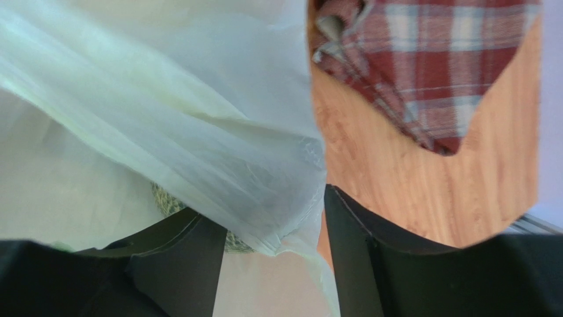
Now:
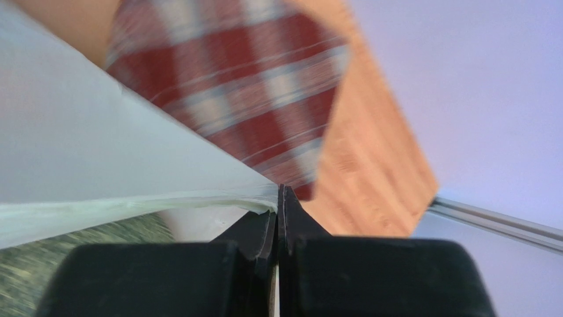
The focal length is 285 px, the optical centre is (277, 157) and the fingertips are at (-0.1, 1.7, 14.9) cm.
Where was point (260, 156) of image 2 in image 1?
[422, 93]
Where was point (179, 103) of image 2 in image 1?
[380, 8]
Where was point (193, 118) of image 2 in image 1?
[387, 28]
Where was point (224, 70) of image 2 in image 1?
out of view
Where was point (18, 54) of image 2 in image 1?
out of view
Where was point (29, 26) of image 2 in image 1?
out of view
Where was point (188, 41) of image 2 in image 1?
out of view
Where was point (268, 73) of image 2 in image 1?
[459, 10]
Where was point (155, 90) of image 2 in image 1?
out of view
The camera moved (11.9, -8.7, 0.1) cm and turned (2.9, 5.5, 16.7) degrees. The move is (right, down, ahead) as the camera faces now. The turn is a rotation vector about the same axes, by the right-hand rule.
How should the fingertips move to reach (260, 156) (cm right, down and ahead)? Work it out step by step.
Match in image 1: (422, 93)
Lens distortion: small
Corrected for the turn = (422, 93) rotated by (-2.9, -5.5, -16.7) degrees = (367, 77)
Shift in x = 367 - 260 = 107 px
Pixels from centre = 367 - 277 = 90 px
Depth = (focal length * move right - pixels from centre * move ahead) / shift = (285 * 11.9 - 90 * 0.1) / 107 = (3391.5 - 9) / 107 = 3382.5 / 107 = 31.6 cm
Right of the camera = (x - centre x) * depth / focal length = (260 - 277) * 31.6 / 285 = -1.9 cm
Down from the camera = (y - centre y) * depth / focal length = (156 - 157) * 31.6 / 285 = -0.1 cm
Offset = (right, down, depth) - fingertips = (-1.9, -0.1, 31.6) - (-0.1, 1.7, 14.9) = (-1.8, -1.8, 16.7) cm
Is that point where the fingertips would close? no
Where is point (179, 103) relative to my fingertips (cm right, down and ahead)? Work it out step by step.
Match in image 1: (380, 8)
Lens distortion: small
Corrected for the turn = (380, 8) rotated by (-2.9, -5.5, -16.7) degrees = (306, 11)
Shift in x = 306 - 179 = 127 px
Pixels from centre = 306 - 277 = 29 px
Depth = (focal length * move right - pixels from centre * move ahead) / shift = (285 * 11.9 - 29 * 0.1) / 127 = (3391.5 - 2.9) / 127 = 3388.6 / 127 = 26.7 cm
Right of the camera = (x - centre x) * depth / focal length = (179 - 277) * 26.7 / 285 = -9.2 cm
Down from the camera = (y - centre y) * depth / focal length = (103 - 157) * 26.7 / 285 = -5.1 cm
Offset = (right, down, depth) - fingertips = (-9.2, -5.1, 26.7) - (-0.1, 1.7, 14.9) = (-9.1, -6.8, 11.8) cm
Is that point where the fingertips would close? no
